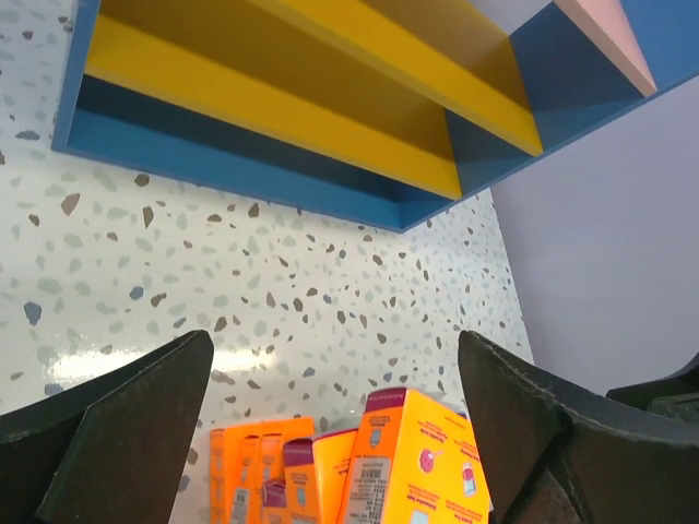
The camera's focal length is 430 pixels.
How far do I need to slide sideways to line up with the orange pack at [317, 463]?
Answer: 1.8 cm to the left.
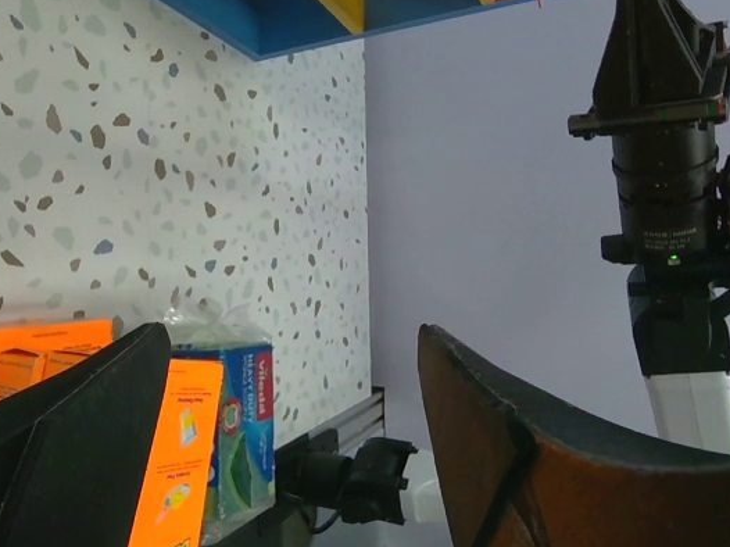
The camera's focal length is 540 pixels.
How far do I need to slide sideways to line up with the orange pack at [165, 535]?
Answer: 8.1 cm to the left.
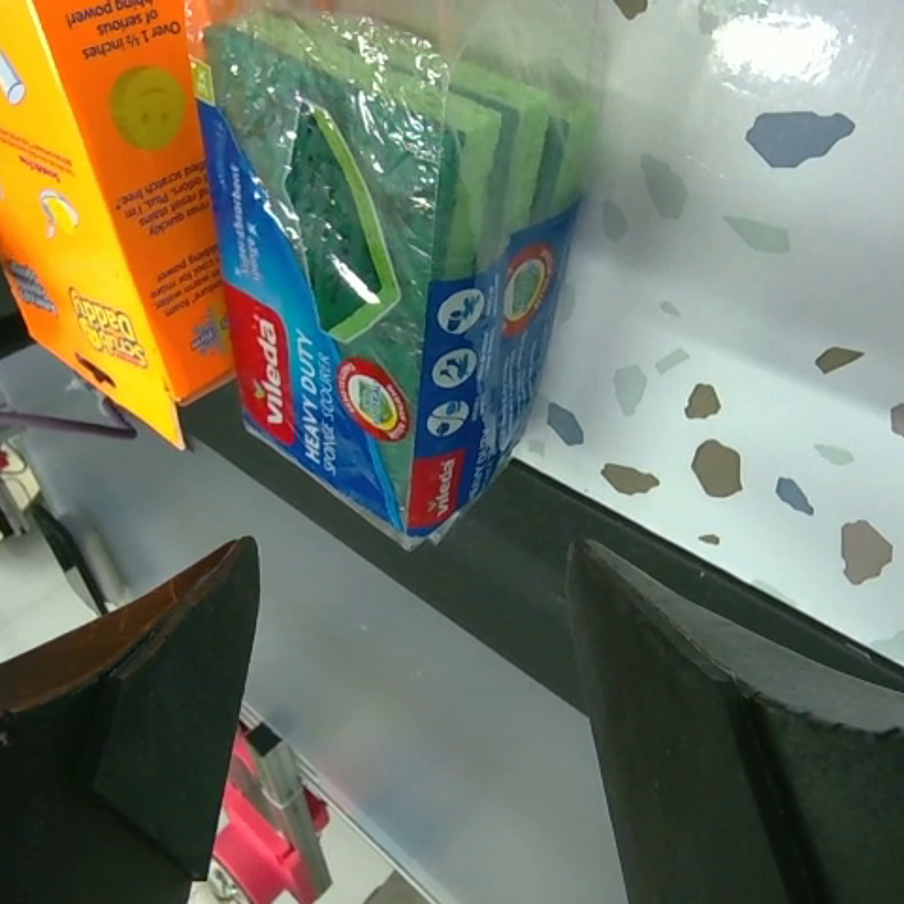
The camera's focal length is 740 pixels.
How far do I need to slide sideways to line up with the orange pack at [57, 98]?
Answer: 7.9 cm to the left.
